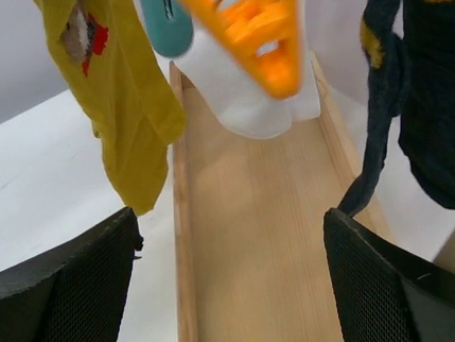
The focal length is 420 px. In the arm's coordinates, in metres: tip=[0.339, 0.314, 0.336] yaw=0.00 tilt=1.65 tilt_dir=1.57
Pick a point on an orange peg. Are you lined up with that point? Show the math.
Orange peg: pixel (256, 15)
Going straight down, the gripper lands at: (231, 214)
Offset right in the picture ≈ 0.008 m
Offset up in the picture ≈ 0.009 m
Picture right, in the arm's axes = (cos(yaw), sin(yaw)) = (cos(0.00), sin(0.00)) = (1.000, 0.000)
Picture up, in the arm's axes = (-sin(yaw), cos(yaw)) = (0.000, 1.000)
Move = offset right * picture right + offset up * picture up = 0.008 * (1.000, 0.000) + 0.009 * (0.000, 1.000) = (0.008, 0.009) m
Goal = tip + move = (0.339, 0.314) + (0.008, 0.009) = (0.347, 0.323) m
Distance to move = sqrt(0.008^2 + 0.009^2) = 0.012 m
Lined up (within 0.02 m)? 0.012 < 0.02, so yes
